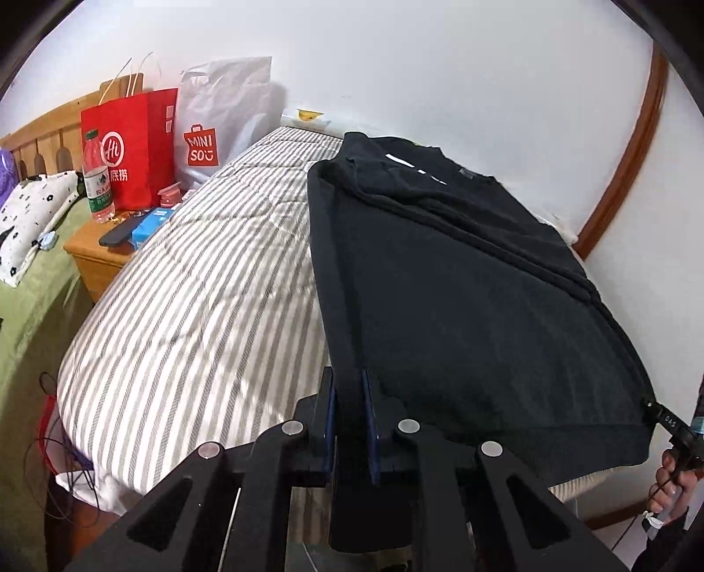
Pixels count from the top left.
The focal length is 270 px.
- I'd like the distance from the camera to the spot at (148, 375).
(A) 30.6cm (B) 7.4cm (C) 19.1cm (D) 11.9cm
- D
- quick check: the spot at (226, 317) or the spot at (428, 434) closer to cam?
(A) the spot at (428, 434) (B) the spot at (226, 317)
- A
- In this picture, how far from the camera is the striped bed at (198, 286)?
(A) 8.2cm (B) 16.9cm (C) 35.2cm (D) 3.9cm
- B
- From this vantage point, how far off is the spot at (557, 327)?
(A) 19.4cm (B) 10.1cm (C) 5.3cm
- A
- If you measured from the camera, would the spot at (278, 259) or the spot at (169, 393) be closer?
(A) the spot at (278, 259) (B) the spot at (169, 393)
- B
